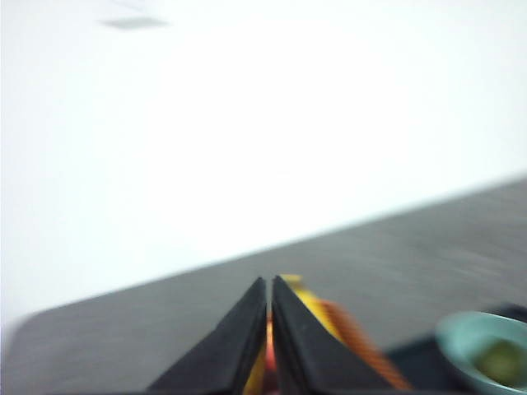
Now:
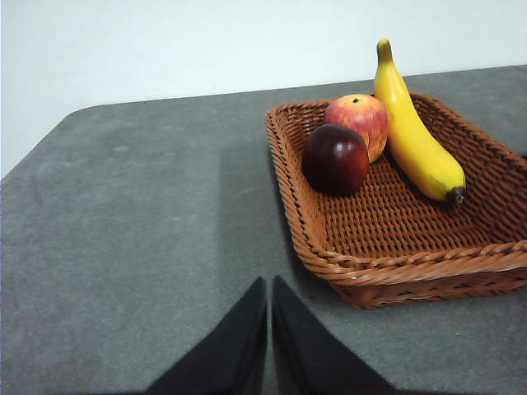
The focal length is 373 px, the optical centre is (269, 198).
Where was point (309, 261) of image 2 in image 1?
out of view
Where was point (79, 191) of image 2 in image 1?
out of view
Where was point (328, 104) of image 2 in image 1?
hidden
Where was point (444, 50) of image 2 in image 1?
[315, 212]
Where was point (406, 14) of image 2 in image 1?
[280, 194]
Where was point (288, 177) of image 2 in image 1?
out of view
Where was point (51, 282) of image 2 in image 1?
out of view
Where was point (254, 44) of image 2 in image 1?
[156, 238]
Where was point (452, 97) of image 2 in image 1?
[327, 262]
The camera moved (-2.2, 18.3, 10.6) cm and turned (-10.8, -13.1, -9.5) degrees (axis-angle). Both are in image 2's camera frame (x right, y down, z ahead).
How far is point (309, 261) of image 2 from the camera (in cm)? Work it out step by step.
In image 1: out of view, so can't triangulate
Depth by eye ~ 21.6 cm
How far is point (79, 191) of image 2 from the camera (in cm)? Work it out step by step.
In image 1: out of view, so can't triangulate
Depth by eye ~ 41.8 cm
